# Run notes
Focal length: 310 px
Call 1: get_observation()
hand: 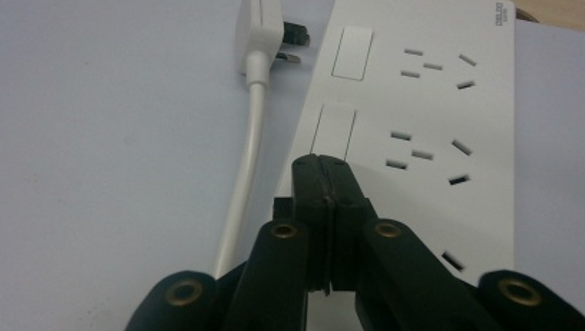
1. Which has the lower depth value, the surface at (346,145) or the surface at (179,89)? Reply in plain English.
It's the surface at (346,145).
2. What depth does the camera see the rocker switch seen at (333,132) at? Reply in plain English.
Estimated at 12.7 cm.
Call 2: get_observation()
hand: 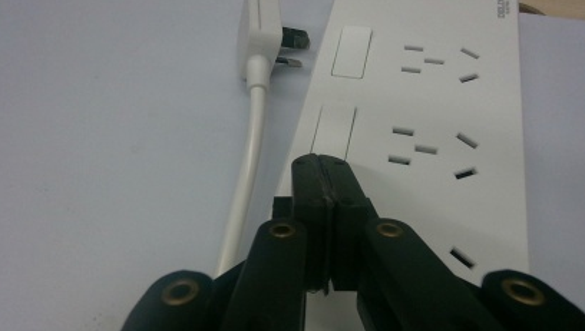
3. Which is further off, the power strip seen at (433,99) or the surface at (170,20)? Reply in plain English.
The surface at (170,20), by depth.
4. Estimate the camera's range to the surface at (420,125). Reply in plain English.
Somewhere near 12.2 cm.
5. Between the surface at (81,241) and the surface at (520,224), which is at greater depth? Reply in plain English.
Probably the surface at (81,241).
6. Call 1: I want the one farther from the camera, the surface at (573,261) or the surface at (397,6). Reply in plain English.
The surface at (397,6) is the farther one.
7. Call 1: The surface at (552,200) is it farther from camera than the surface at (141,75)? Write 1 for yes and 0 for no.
0
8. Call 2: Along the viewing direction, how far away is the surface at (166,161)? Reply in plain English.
The camera is 15.9 cm from the surface at (166,161).
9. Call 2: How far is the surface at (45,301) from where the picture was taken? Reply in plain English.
Close to 13.5 cm.
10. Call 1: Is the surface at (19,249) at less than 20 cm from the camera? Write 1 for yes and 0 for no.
1
